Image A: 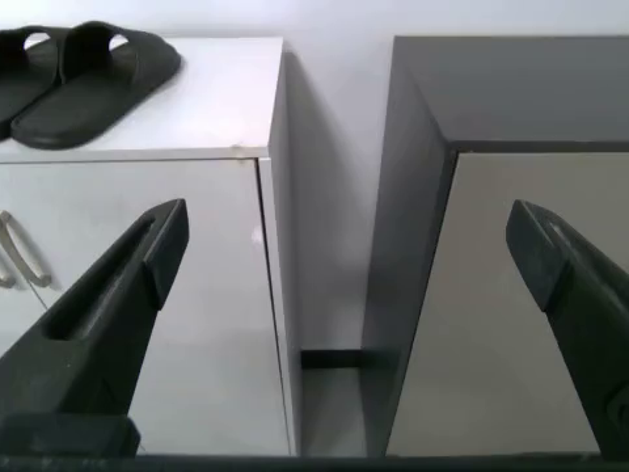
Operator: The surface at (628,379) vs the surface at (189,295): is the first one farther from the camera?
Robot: Nope
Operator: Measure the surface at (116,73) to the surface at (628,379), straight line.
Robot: 0.582 metres
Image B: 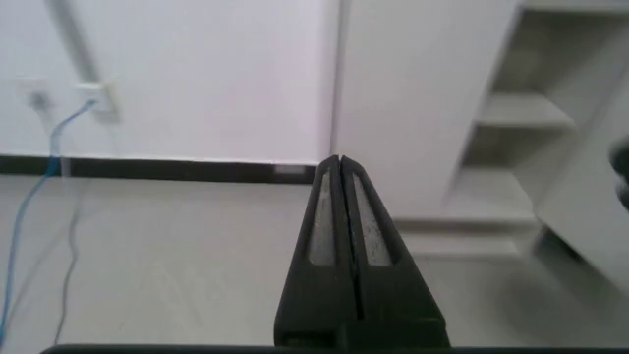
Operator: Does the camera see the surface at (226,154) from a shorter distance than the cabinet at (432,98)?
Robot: Nope
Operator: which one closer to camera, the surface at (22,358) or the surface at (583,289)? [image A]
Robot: The surface at (22,358)
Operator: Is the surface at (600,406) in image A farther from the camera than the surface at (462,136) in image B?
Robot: Nope
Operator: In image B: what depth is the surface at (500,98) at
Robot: 0.575 metres
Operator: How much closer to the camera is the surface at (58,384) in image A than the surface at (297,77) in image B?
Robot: 0.568 metres
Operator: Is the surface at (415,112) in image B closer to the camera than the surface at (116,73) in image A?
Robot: Yep
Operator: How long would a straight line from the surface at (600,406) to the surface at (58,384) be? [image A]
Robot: 0.100 metres
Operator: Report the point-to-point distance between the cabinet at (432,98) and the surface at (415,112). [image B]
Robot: 0.028 metres
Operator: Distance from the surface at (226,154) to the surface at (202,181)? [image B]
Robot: 0.096 metres
